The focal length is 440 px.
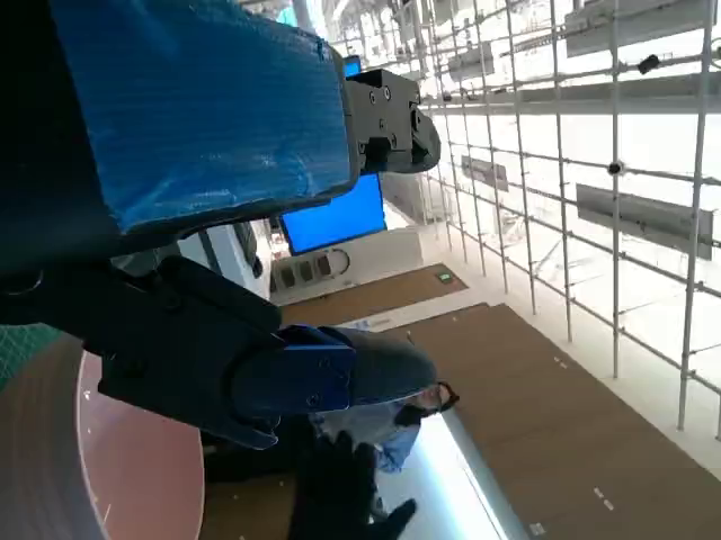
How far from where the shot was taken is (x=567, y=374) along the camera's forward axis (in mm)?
2816

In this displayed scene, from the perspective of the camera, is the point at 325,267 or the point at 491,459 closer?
the point at 491,459

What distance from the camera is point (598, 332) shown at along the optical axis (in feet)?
11.385

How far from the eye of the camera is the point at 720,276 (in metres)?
2.487

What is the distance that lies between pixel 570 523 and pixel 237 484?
1729 millimetres

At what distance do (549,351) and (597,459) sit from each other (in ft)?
3.352

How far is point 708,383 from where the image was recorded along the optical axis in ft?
8.480

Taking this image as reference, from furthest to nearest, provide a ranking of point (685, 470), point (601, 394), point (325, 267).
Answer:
point (325, 267) → point (601, 394) → point (685, 470)

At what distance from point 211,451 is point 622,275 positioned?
3004mm

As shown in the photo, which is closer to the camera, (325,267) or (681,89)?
(681,89)

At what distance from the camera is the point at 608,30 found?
2679 mm

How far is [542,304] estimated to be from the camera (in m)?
4.041

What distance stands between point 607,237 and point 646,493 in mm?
1899

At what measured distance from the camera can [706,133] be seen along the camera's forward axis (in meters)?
2.262

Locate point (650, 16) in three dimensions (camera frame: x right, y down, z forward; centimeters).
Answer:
(160.1, -141.2, 240.5)

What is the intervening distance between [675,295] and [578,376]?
0.814 metres

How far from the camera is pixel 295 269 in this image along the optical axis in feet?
19.086

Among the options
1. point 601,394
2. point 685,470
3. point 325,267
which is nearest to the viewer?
point 685,470

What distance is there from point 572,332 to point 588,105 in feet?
5.719

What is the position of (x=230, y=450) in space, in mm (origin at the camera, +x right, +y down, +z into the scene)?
(-695, 962, 2375)

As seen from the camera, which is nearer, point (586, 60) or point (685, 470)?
point (685, 470)

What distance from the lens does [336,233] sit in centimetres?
148.7

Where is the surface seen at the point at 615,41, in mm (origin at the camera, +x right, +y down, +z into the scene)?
(1536, -1390, 2618)
